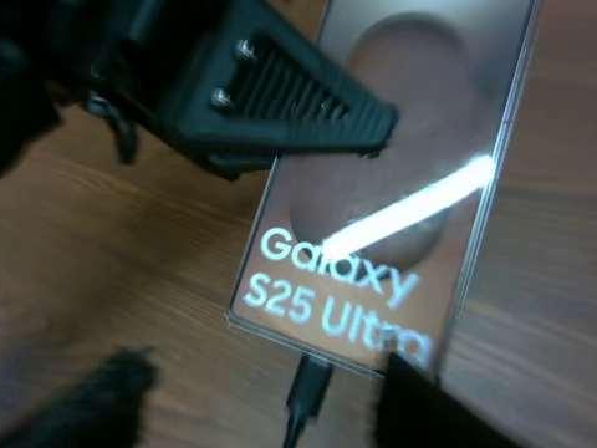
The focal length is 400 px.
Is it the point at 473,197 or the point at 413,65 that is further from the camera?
the point at 413,65

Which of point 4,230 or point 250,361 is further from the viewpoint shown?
point 4,230

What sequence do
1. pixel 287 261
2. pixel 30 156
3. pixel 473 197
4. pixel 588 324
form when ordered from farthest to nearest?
pixel 30 156 > pixel 588 324 > pixel 287 261 > pixel 473 197

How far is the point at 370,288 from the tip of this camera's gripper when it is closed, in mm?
55

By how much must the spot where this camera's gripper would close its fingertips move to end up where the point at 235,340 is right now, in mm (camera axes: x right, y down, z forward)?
(-45, 62, 238)

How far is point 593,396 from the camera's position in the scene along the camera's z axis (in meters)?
0.278

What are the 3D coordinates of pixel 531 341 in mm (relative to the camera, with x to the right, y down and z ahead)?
(163, 83, 296)

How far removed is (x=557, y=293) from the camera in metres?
0.307

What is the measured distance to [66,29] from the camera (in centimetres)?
16.1

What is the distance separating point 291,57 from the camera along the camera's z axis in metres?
0.147

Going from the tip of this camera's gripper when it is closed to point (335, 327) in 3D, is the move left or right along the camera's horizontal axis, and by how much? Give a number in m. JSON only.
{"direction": "right", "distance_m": 0.020}

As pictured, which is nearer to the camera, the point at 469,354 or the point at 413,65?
the point at 413,65

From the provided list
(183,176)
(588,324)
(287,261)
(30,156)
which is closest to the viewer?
(287,261)

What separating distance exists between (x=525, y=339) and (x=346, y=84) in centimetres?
24.7

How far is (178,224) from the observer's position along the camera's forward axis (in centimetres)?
38.8

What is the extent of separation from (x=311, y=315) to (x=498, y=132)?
0.281 feet

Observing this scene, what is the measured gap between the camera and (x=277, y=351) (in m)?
0.323

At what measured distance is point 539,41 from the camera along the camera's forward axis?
0.401 meters

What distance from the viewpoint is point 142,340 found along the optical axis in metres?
0.346

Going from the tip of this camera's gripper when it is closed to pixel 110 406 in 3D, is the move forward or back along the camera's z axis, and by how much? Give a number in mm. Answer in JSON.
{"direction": "back", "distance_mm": 28}

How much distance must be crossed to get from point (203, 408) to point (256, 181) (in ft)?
0.676

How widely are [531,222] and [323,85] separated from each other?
0.847 ft

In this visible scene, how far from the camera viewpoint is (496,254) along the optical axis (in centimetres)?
32.5

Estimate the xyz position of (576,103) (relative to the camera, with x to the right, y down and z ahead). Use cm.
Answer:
(24.0, -10.4, 36.6)

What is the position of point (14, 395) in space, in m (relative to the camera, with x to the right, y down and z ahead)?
(-0.259, 0.156, 0.346)

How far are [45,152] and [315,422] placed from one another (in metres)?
0.428

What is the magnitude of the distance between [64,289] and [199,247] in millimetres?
146
